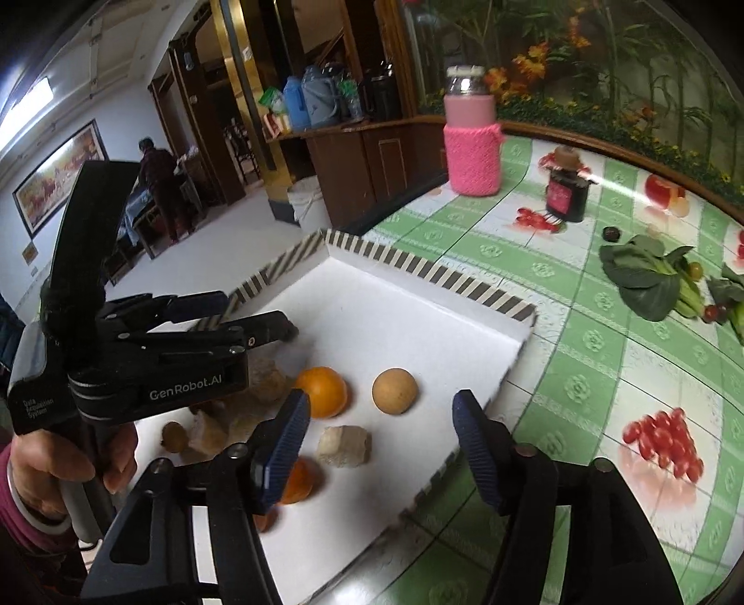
open gripper how much for the round yellow-brown fruit at (394, 389)?
A) 11.0 centimetres
B) 5.5 centimetres
C) 2.8 centimetres
C

Along the viewing direction, how far away is the round yellow-brown fruit at (394, 389)?
A) 8.4 centimetres
B) 31.4 centimetres
C) 16.2 centimetres
D) 4.3 centimetres
C

